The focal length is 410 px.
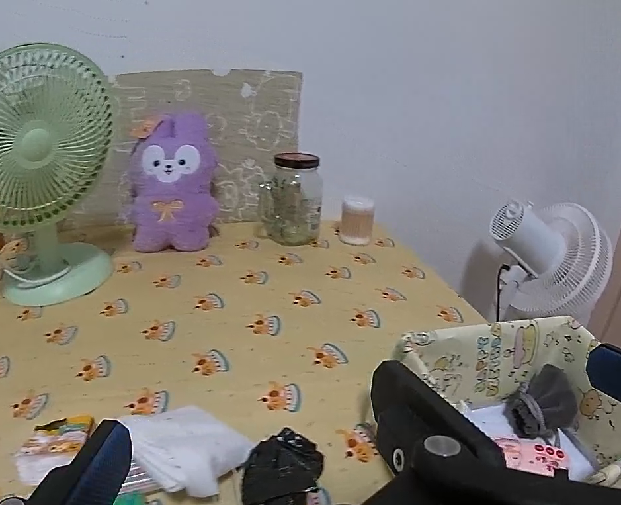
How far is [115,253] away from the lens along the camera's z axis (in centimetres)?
59.2

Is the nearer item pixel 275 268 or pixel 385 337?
pixel 385 337

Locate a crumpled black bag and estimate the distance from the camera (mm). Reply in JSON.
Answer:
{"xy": [281, 504], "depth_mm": 208}

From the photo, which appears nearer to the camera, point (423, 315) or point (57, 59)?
point (57, 59)

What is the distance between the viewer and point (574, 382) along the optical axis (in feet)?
0.979

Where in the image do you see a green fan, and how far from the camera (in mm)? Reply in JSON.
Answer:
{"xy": [33, 163], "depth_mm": 347}

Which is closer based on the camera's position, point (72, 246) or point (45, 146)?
point (45, 146)

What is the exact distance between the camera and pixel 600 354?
0.131 meters

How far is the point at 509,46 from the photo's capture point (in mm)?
745

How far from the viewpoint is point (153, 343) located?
0.396 meters

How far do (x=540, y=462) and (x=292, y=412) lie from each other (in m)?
0.215

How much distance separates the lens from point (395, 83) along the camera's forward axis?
0.719m

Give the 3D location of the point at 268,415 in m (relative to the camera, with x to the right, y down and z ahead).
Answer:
(-0.034, 0.135, 0.320)

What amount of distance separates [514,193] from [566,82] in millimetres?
339

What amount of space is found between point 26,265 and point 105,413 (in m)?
0.316

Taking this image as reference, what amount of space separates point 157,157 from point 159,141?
3.1cm

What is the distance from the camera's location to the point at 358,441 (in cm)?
30.0

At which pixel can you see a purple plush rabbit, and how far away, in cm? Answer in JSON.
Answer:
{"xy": [172, 183], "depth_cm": 57.9}

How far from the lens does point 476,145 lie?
81.8 centimetres

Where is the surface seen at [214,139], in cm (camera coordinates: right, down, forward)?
(-16.0, -19.6, 67.1)

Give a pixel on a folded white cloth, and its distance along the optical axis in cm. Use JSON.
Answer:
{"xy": [192, 448], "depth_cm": 22.2}

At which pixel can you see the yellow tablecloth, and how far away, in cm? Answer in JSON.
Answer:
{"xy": [205, 316], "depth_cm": 45.0}

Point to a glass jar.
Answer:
[294,196]
